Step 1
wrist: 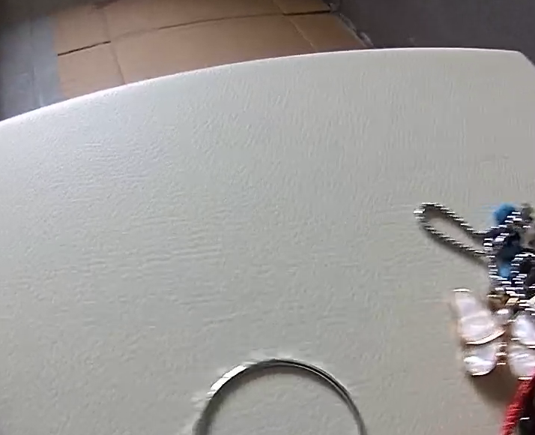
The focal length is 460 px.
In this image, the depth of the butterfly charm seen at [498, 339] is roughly 13.9cm.
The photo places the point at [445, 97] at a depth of 21.9cm.
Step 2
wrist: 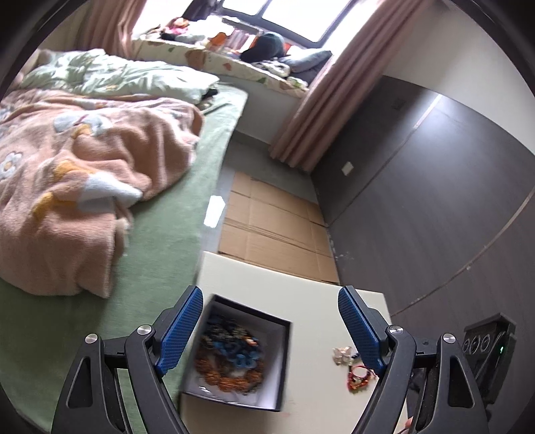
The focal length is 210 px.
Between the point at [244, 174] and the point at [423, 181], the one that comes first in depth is the point at [423, 181].
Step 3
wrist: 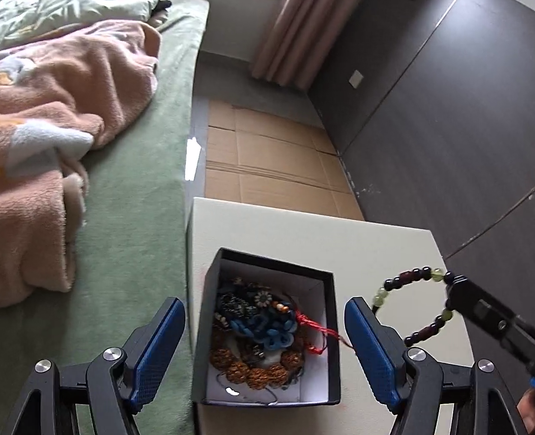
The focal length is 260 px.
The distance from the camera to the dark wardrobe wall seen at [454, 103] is 69.7cm.
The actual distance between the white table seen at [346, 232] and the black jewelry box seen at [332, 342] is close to 18.9cm.
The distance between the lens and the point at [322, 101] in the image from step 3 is 152.5cm.
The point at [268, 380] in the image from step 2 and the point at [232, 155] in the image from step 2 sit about 146.1cm from each other.
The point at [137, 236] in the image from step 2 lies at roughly 26.1cm from the camera.
